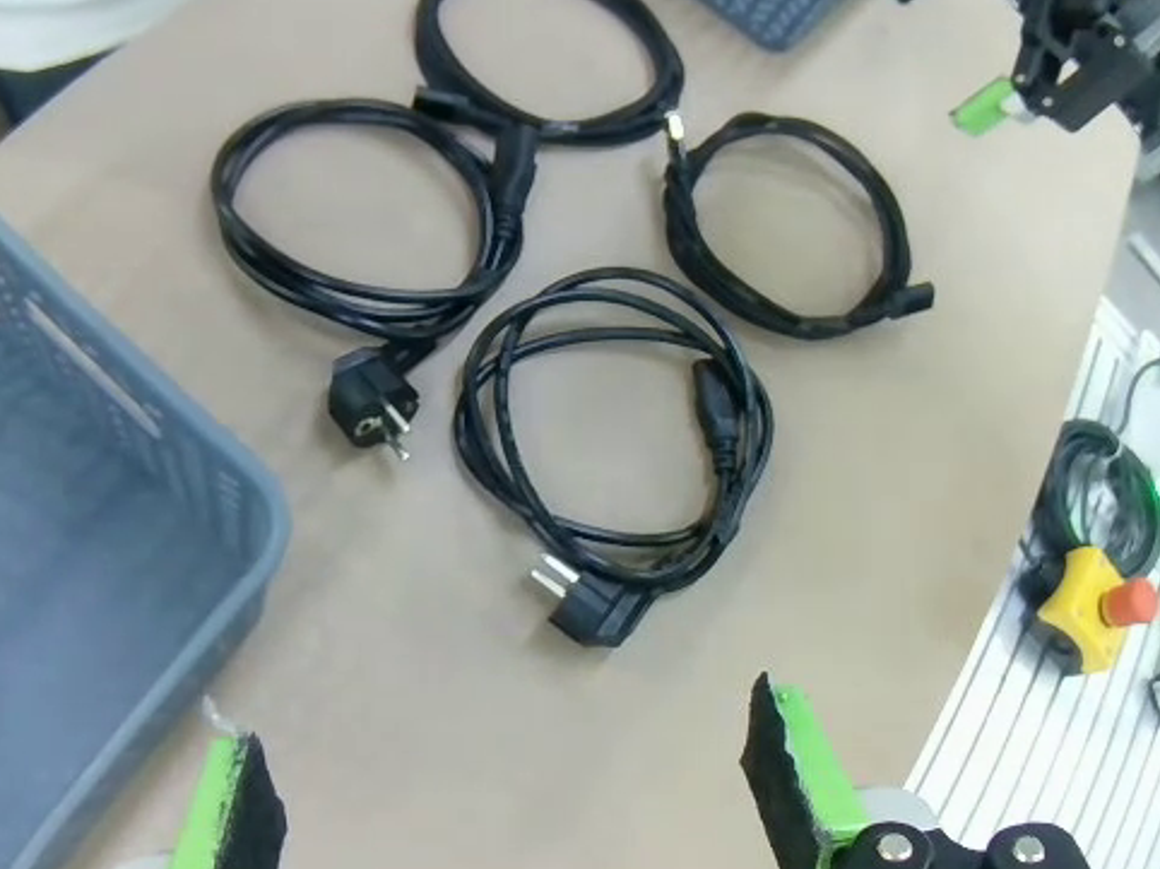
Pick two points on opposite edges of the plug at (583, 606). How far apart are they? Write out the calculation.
Physical size ≈ 2.7 cm
Edge pixels: (571, 637), (594, 579)
Apparent size = √((594 − 571)² + (637 − 579)²) = 62 px
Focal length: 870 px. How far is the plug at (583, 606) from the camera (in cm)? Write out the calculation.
Depth = focal length × physical size / apparent size = 870 × 2.7 / 62 = 37.9 cm
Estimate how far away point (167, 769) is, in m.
0.341
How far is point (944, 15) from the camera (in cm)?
61.1
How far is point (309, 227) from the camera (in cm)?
41.8
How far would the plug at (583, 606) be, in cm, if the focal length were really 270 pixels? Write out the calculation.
Depth = focal length × physical size / apparent size = 270 × 2.7 / 62 = 11.8 cm
